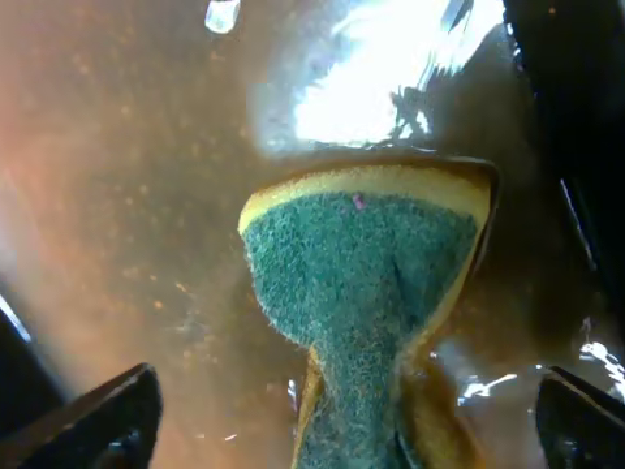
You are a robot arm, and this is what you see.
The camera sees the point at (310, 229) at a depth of 3.7 inches.
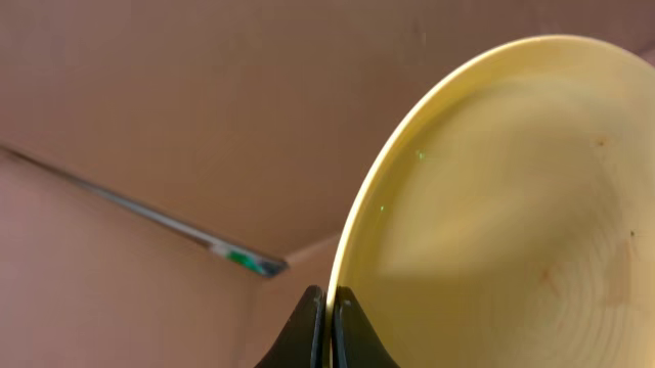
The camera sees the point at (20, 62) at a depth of 18.2 inches.
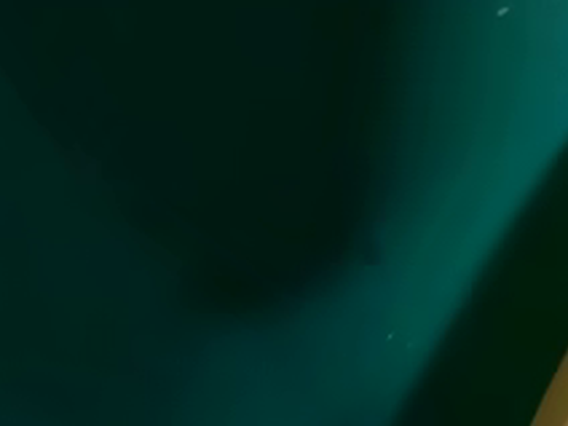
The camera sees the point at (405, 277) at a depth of 3.0 inches.
